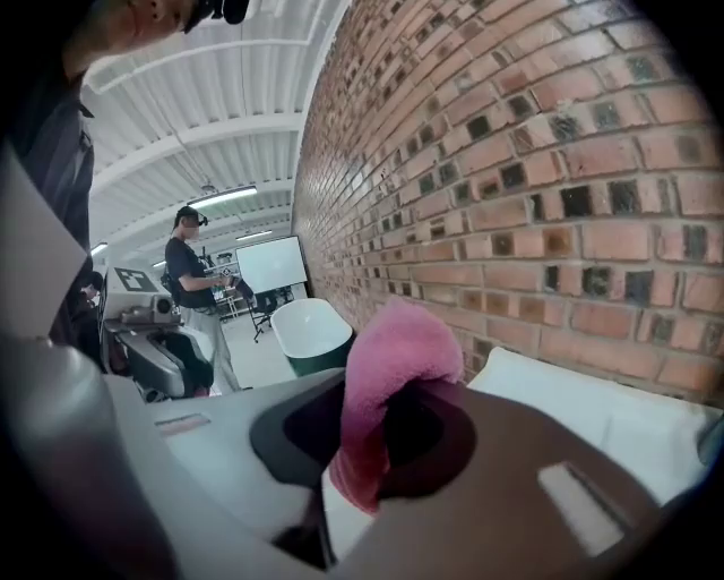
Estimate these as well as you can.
> What's the z-distance of the cloth at <390, 363> from the camera? Report lengths in centimetres.
It's about 7.0cm away.
> Tell me the distance between the spot at <300, 264> and the spot at <298, 349>. Report lengths in centimetres.
It's about 222.7cm.
> farther from camera: the spot at <398, 357> than the spot at <300, 264>?
No
> I need to know if the spot at <315, 237> is closer than 100cm to the camera.
No
> Of the spot at <494, 320> and the spot at <397, 211>, which lies nearer to the camera?
The spot at <494, 320> sits closer.
> Who is nearer to the camera, the spot at <298, 349> or the spot at <472, 349>?
The spot at <472, 349> is nearer.
